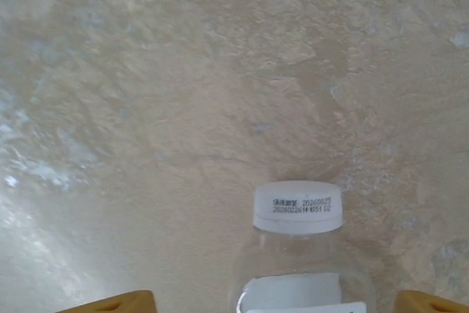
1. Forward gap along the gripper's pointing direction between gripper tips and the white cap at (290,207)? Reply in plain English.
In the gripper's forward direction, the gap from the tips to the white cap at (290,207) measures 5.0 centimetres.
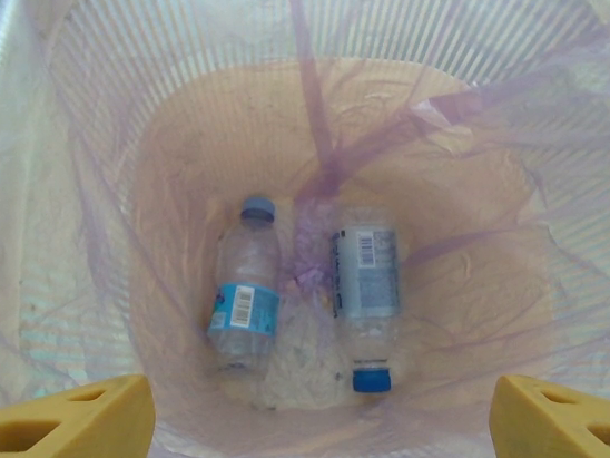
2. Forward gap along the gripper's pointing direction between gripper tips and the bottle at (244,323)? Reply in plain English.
In the gripper's forward direction, the gap from the tips to the bottle at (244,323) measures 20.0 centimetres.
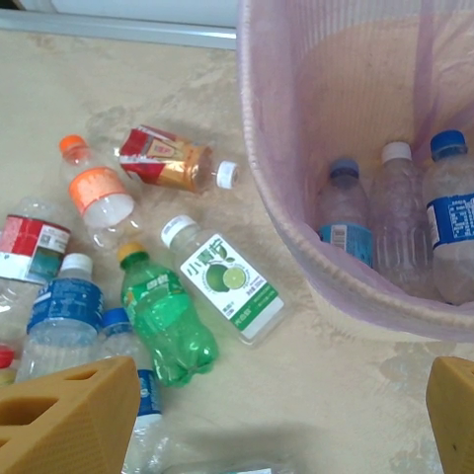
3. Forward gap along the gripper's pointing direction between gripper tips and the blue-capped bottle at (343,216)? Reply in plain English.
In the gripper's forward direction, the gap from the tips to the blue-capped bottle at (343,216) measures 27.4 centimetres.
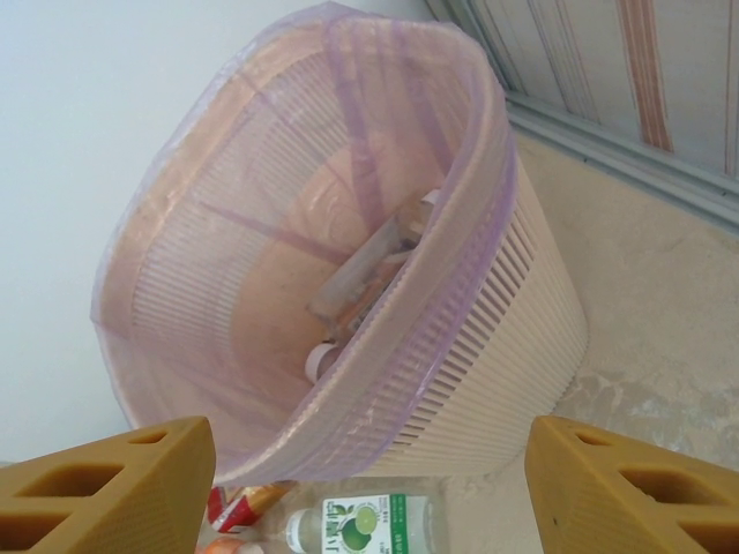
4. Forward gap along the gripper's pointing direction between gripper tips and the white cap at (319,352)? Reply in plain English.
In the gripper's forward direction, the gap from the tips to the white cap at (319,352) measures 25.7 centimetres.
